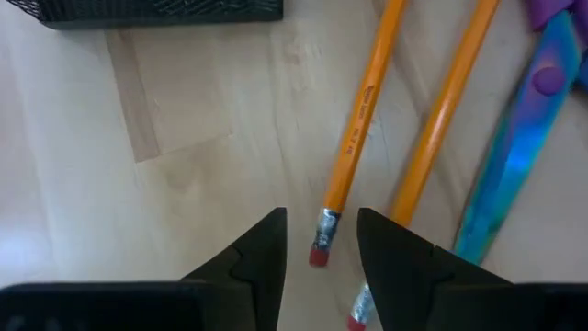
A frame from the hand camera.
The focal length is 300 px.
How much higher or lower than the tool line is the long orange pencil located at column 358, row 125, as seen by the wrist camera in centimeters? 3.0 cm up
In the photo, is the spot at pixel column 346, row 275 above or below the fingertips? below
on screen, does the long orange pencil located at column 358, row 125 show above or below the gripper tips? above
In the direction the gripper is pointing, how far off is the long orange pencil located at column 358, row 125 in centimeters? 2.3 cm
